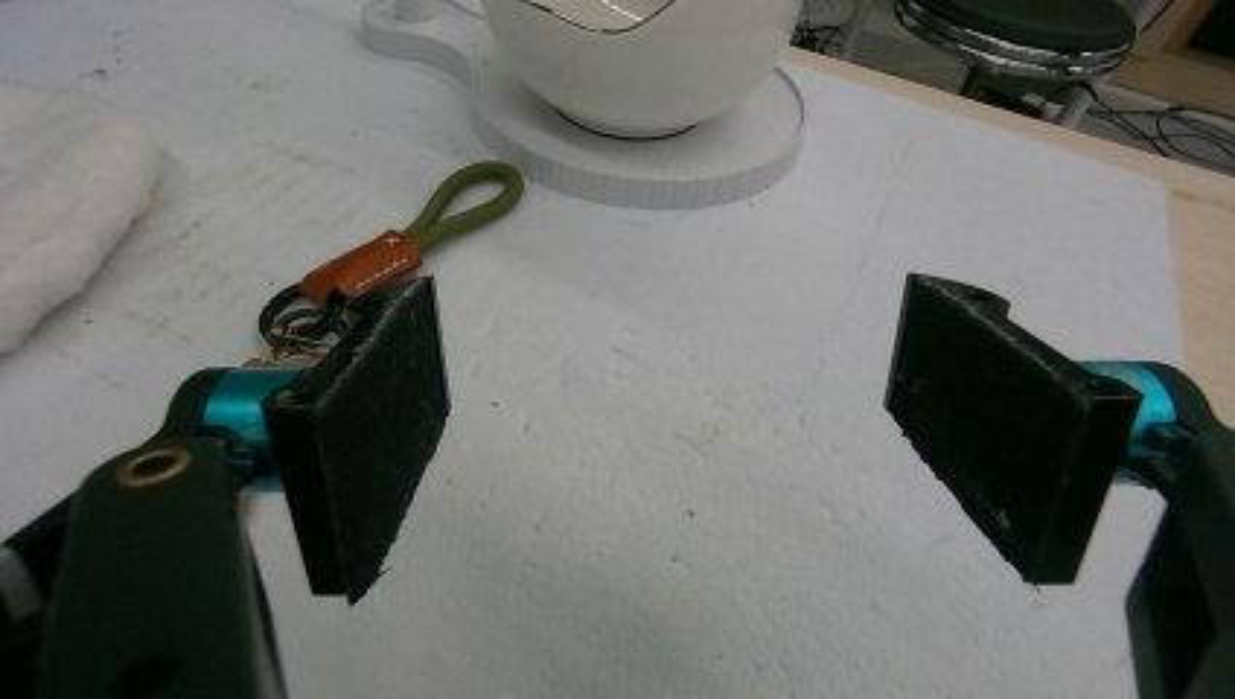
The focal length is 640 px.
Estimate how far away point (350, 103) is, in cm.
31.1
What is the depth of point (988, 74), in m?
0.966
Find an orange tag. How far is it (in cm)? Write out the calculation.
Location: (365, 269)
Edge pixels: (307, 297), (411, 245)
Size in pixels = √((411 - 307)² + (297 - 245)²) = 116 px
Real size ≈ 3.9 cm
Distance from the camera = focal length × real size / size in pixels = 640 × 3.9 / 116 = 21.5 cm
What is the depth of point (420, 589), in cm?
15.8
